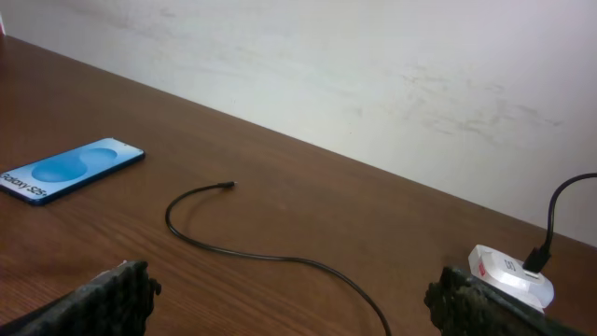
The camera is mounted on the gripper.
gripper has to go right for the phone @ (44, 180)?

No.

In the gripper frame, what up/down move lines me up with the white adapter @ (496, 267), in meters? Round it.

Down: 0.17 m.

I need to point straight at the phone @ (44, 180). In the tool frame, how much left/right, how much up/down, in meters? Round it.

Left: 0.30 m, down: 0.09 m.

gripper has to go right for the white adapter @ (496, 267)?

Yes.

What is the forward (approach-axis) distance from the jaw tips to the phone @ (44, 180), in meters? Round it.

Approximately 0.24 m.

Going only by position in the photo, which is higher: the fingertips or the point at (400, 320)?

The fingertips.

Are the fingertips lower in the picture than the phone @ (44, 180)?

Yes.

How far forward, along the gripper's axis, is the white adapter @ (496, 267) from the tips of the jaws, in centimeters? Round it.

Approximately 18 cm.

